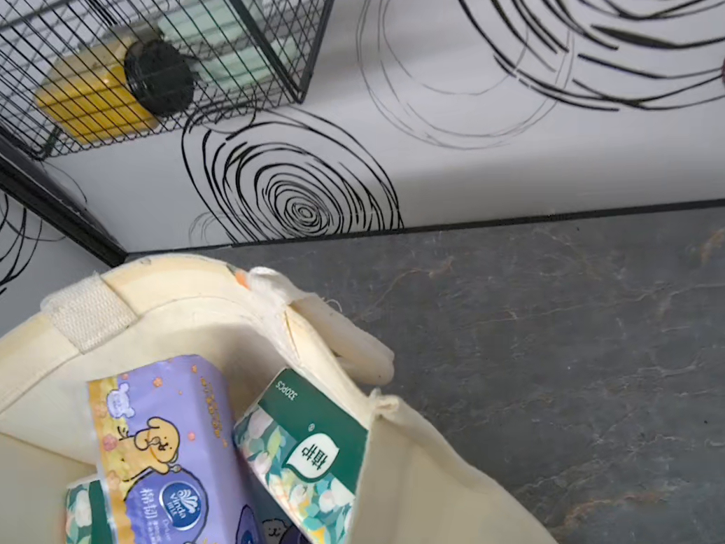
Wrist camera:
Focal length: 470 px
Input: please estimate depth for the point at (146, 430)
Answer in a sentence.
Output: I'd estimate 24.2 centimeters.
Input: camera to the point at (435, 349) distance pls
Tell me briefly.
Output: Depth: 49.8 centimeters.
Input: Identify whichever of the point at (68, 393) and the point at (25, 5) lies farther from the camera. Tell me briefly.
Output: Looks like the point at (25, 5).
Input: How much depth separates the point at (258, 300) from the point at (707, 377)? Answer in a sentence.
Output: The point at (707, 377) sits 12.8 centimeters further back.
